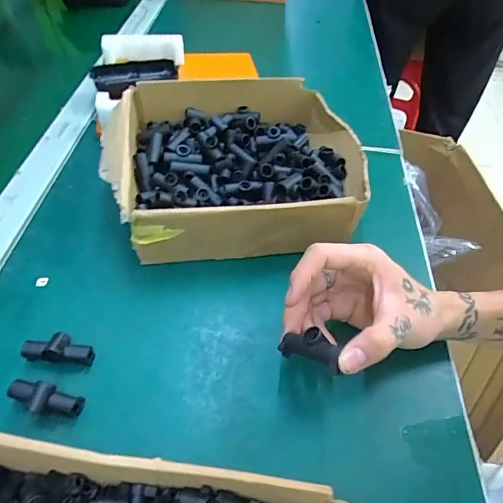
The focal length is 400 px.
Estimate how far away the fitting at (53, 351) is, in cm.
30.3
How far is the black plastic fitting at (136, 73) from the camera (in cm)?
55.3
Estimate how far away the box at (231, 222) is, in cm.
42.9
